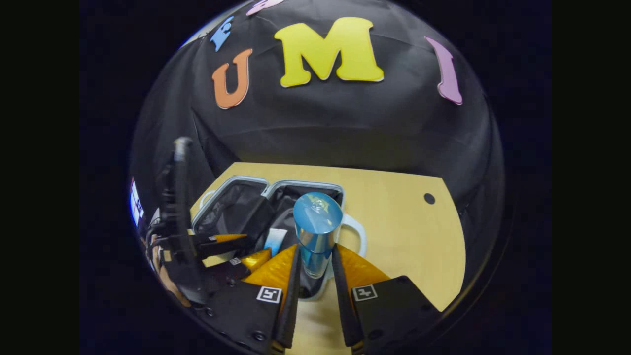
Prompt: Which of pixel (358, 129) and pixel (321, 89) is at the greater distance from the camera?
Response: Pixel (358, 129)

Prompt: What distance is pixel (404, 182) from the camera at?
Response: 0.541 m

Prompt: how much further back is pixel (433, 132) compared to pixel (393, 237)
Response: 0.098 m

Prompt: Give me the direct distance from pixel (393, 237) to pixel (321, 89).
Response: 0.590 m

